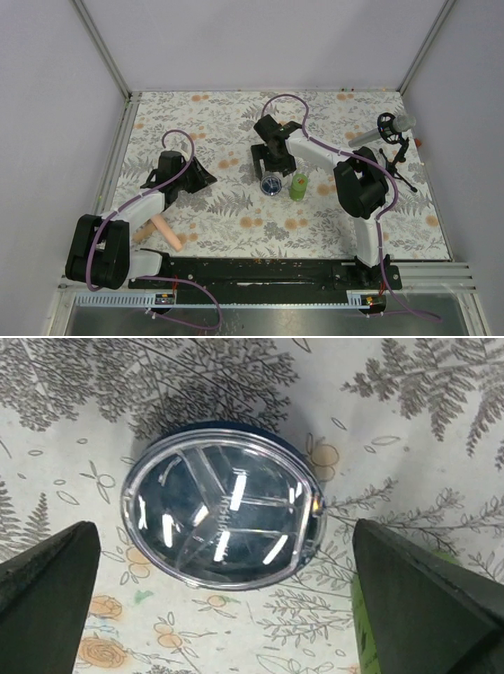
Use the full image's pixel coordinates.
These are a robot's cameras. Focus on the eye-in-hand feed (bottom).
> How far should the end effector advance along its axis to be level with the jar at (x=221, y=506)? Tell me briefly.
Along the tool axis, the jar at (x=221, y=506) sits beyond the tool tip by 2.3 centimeters.
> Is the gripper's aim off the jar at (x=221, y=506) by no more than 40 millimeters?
yes
